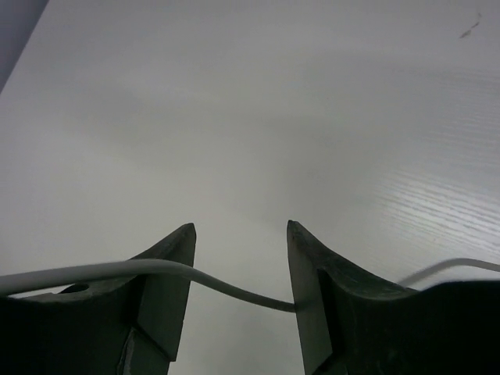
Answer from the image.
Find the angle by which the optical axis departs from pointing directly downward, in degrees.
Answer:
27
